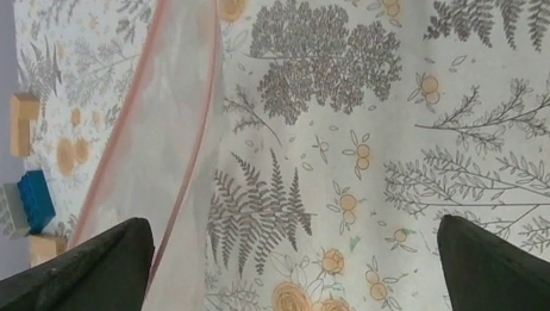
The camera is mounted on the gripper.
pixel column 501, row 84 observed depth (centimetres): 27.1
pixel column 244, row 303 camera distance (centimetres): 41.7
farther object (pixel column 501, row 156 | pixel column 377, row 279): pixel column 377, row 279
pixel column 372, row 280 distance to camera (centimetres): 33.3
